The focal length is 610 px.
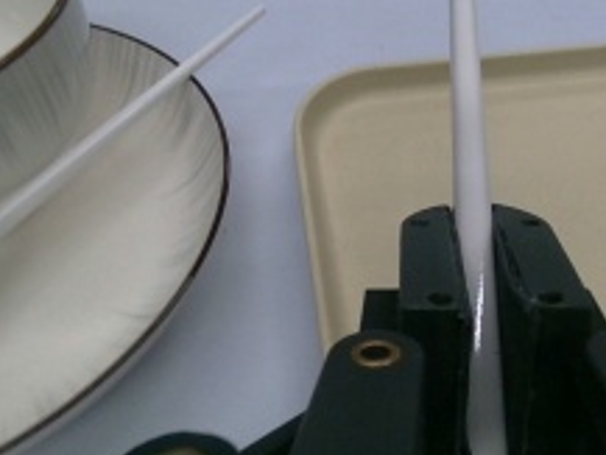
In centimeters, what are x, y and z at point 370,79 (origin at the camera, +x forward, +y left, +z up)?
(23.8, -2.7, 5.9)

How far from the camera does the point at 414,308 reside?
7.6 cm

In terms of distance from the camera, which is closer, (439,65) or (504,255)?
(504,255)

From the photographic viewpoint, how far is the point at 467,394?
0.08 m

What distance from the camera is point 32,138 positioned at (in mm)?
172

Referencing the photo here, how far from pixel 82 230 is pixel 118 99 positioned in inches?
1.95

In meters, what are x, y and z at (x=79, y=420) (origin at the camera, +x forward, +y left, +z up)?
(0.172, 0.058, -0.051)

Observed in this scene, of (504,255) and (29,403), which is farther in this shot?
(29,403)

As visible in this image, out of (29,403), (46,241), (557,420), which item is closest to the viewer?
(557,420)

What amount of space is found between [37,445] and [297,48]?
0.18 meters

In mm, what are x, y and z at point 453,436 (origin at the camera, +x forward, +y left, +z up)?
(77, -20, -28)

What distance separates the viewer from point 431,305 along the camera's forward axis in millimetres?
76

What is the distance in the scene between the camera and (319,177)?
0.21m

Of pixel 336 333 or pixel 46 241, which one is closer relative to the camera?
pixel 336 333

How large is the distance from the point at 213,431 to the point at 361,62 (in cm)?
16.3

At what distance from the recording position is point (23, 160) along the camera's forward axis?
0.571ft

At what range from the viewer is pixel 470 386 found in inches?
3.19

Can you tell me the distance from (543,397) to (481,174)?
4.0 centimetres

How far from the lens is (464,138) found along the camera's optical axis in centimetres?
10.5

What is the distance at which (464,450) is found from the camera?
7.9 cm

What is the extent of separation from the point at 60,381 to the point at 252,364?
50mm

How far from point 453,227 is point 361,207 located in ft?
0.36

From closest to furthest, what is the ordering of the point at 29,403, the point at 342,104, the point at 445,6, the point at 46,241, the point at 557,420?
the point at 557,420
the point at 29,403
the point at 46,241
the point at 342,104
the point at 445,6
